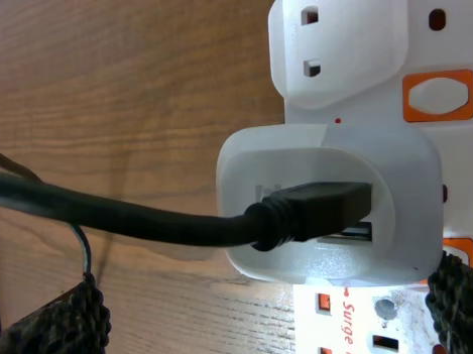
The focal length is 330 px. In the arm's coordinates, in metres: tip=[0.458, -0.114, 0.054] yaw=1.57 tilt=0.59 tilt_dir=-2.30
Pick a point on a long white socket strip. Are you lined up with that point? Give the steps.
Long white socket strip: pixel (340, 329)
Where the gripper would land: (267, 289)
Gap right in the image: about 0.017 m
Gap up in the image: about -0.023 m
Image right, in the arm's axes = (cos(yaw), sin(yaw)) = (cos(1.57), sin(1.57)) = (0.001, 1.000)
Image up, in the arm's axes = (-sin(yaw), cos(yaw)) = (-1.000, 0.001)
Move = gap right * image right + gap up * image up = 0.017 * (0.001, 1.000) + (-0.023) * (-1.000, 0.001) = (0.023, 0.017) m
Goal = tip + move = (0.458, -0.114) + (0.023, 0.017) = (0.481, -0.097) m
Length of the move = sqrt(0.023^2 + 0.017^2) = 0.029 m
Lined up (within 0.02 m)? 0.029 >= 0.02, so no
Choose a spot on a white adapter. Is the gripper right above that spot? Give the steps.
White adapter: pixel (279, 156)
Where the gripper would land: (267, 289)
Gap right in the image: about 0.006 m
Gap up in the image: about 0.041 m
Image right, in the arm's axes = (cos(yaw), sin(yaw)) = (cos(1.57), sin(1.57)) = (0.001, 1.000)
Image up, in the arm's axes = (-sin(yaw), cos(yaw)) = (-1.000, 0.001)
Move = gap right * image right + gap up * image up = 0.006 * (0.001, 1.000) + 0.041 * (-1.000, 0.001) = (-0.041, 0.006) m
Goal = tip + move = (0.458, -0.114) + (-0.041, 0.006) = (0.417, -0.108) m
Length of the move = sqrt((-0.041)^2 + 0.006^2) = 0.041 m
Lined up (within 0.02 m)? 0.041 >= 0.02, so no
